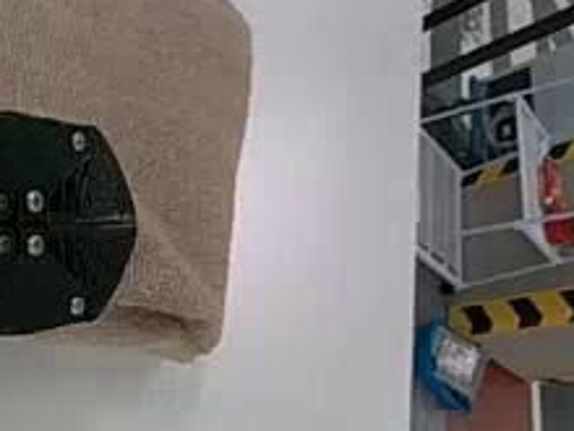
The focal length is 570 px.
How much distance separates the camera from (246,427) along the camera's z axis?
28.6 cm

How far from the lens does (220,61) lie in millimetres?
266

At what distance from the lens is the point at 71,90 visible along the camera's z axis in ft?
0.732

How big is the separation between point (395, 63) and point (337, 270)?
23.3 cm

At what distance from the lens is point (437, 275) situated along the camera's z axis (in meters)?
2.183

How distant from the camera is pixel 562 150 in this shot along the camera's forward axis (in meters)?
2.166

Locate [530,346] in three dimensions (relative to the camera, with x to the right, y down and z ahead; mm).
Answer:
(954, 510, 2145)

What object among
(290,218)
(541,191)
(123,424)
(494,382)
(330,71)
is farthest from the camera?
(494,382)

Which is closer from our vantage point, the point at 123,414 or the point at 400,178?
the point at 123,414

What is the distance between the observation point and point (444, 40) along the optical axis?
2822 millimetres

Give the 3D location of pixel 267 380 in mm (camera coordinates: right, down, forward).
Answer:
(-10, 88, 304)

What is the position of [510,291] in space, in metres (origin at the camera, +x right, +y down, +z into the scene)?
(0.821, 0.278, 2.027)

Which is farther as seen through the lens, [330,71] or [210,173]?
[330,71]

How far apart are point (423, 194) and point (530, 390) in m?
1.273

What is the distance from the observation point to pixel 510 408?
95.98 inches

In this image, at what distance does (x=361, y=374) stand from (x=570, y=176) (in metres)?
2.029

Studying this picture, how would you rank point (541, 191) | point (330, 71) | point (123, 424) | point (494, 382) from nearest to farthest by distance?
point (123, 424) < point (330, 71) < point (541, 191) < point (494, 382)

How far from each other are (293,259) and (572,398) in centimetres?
339.0

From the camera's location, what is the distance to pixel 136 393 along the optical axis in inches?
9.70

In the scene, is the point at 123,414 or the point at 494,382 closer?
the point at 123,414

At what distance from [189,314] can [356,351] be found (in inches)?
6.35

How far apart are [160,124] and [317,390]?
18.0 cm

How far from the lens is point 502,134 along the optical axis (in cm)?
241.0
